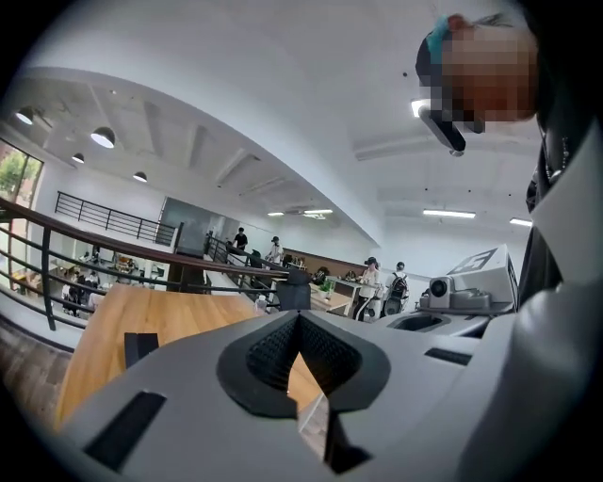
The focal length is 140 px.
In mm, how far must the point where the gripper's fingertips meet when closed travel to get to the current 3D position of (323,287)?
1899

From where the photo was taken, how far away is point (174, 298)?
27.86 inches

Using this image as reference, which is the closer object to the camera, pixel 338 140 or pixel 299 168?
pixel 299 168

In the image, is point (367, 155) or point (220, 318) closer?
point (220, 318)

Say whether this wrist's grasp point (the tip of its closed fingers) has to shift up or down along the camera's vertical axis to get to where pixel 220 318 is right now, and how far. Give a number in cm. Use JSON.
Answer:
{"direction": "down", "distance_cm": 40.6}

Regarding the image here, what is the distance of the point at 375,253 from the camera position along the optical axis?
13.750ft

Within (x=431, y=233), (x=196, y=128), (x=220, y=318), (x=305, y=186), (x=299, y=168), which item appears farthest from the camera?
(x=431, y=233)

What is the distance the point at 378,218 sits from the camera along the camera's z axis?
3.620 metres

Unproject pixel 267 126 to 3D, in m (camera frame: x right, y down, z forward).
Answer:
(-0.322, -1.164, 1.192)

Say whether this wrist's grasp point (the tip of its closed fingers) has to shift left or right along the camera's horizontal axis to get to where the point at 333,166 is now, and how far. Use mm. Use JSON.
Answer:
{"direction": "right", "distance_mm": 513}

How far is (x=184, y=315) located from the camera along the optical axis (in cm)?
59.8

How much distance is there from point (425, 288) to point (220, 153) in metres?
7.228

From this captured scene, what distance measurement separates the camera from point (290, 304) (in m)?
1.418

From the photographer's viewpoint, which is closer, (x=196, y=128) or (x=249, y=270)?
(x=249, y=270)

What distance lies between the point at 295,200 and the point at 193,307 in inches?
211.58

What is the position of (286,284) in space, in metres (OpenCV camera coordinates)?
(-0.135, 0.478, 1.532)

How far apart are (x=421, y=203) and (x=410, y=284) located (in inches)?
89.57

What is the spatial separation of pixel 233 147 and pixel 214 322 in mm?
4348

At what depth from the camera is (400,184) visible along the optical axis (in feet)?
9.274

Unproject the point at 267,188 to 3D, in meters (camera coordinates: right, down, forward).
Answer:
(-1.209, -2.005, 5.138)

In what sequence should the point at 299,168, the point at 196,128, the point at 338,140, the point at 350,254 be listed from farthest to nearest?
the point at 350,254, the point at 196,128, the point at 338,140, the point at 299,168

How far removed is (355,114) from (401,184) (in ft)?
6.627

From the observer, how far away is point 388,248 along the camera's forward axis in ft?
12.984

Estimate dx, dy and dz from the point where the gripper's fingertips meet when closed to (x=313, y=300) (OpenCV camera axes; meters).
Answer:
(0.175, 0.714, 1.648)

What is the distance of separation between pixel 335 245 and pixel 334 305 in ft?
12.278

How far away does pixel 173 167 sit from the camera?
14.063 ft

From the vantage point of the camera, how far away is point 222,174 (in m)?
4.607
